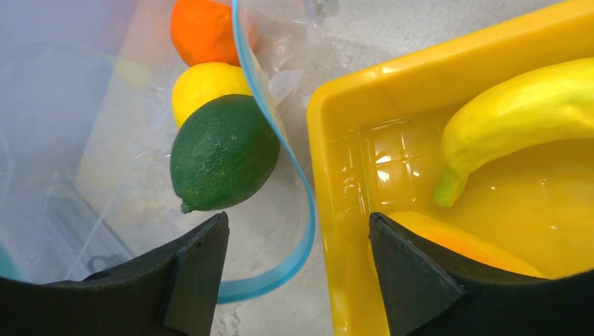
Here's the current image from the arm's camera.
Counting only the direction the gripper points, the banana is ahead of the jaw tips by 2.6 centimeters.
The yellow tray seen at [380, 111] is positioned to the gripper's right.
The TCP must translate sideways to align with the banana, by 10.3 centimeters to the right.
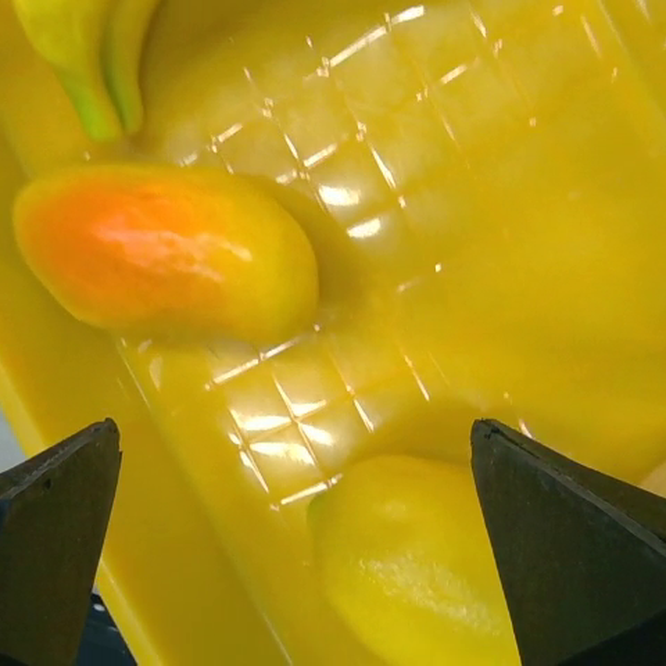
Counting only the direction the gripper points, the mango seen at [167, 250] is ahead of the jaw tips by 6.9 centimeters.
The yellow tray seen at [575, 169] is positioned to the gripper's right.
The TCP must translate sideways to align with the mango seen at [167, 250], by 4.1 centimeters to the left.
